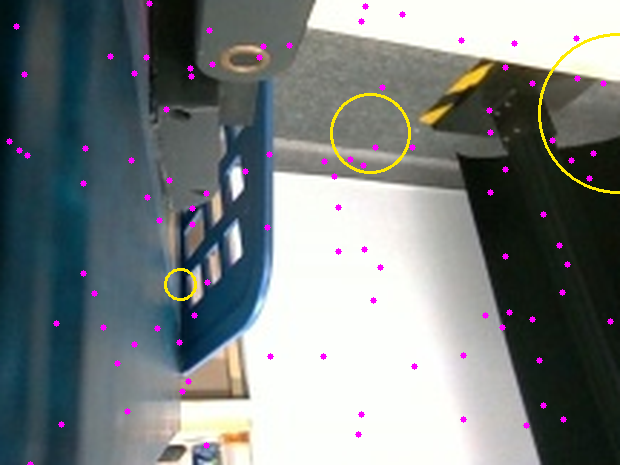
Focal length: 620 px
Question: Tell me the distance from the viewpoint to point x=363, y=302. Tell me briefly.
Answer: In camera coordinates, point x=363, y=302 has a depth of 1.63 meters.

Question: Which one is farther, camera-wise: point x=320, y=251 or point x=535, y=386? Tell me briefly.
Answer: In this photo, of point x=320, y=251 and point x=535, y=386, the more distant one is point x=320, y=251.

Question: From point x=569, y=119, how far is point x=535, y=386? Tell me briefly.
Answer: Point x=535, y=386 lies at a distance from point x=569, y=119 of about 0.79 meters.

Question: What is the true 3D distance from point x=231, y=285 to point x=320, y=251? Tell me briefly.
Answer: Point x=231, y=285 and point x=320, y=251 are 1.47 meters apart.

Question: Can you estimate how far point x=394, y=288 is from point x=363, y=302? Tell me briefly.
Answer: The vector from point x=363, y=302 to point x=394, y=288 has a length of 0.11 meters.

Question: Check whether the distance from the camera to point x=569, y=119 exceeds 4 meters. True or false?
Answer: False.

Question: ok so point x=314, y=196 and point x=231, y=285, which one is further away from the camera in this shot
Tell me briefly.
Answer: Given point x=314, y=196 and point x=231, y=285, the farther one from the lens is point x=314, y=196.

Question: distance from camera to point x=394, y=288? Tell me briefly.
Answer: Point x=394, y=288 is at a depth of 1.70 meters.

